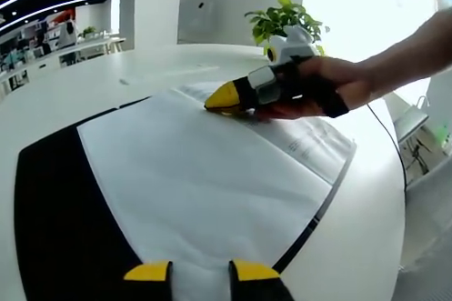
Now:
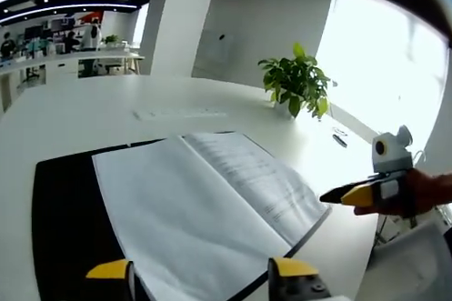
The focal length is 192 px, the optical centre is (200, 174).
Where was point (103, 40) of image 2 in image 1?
[80, 34]
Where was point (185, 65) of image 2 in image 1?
[168, 38]
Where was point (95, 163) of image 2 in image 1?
[80, 133]
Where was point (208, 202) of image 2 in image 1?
[221, 146]
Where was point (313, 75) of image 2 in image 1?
[303, 21]
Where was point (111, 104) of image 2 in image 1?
[95, 79]
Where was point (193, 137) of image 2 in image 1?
[188, 88]
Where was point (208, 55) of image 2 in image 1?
[191, 25]
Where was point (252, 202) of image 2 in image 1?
[273, 141]
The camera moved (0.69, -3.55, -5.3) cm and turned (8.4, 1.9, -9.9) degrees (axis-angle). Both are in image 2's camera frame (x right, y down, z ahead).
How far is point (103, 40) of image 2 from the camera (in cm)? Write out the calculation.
Match in image 1: (80, 34)
Lens distortion: too large to triangulate
Depth ~ 371.4 cm
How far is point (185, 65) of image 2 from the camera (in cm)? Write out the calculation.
Match in image 1: (168, 38)
Lens distortion: too large to triangulate
Depth ~ 272.3 cm
